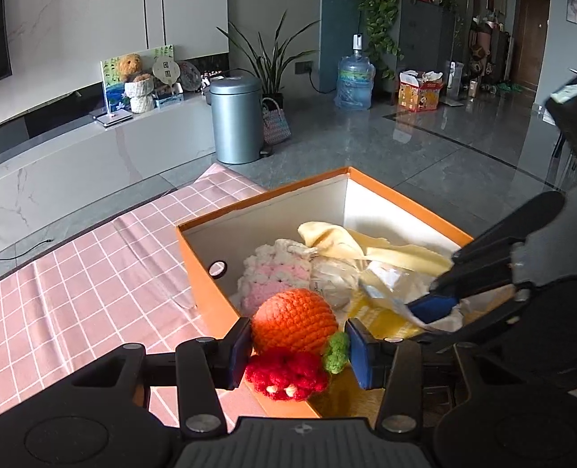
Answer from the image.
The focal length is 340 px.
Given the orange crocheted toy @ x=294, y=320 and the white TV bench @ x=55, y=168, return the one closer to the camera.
The orange crocheted toy
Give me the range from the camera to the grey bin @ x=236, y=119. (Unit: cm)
143.3 cm
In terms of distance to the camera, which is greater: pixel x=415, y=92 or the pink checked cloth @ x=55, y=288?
Pixel x=415, y=92
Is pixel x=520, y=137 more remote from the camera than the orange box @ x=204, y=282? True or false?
True
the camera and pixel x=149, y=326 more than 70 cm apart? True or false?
False
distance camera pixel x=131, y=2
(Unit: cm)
117.7 cm
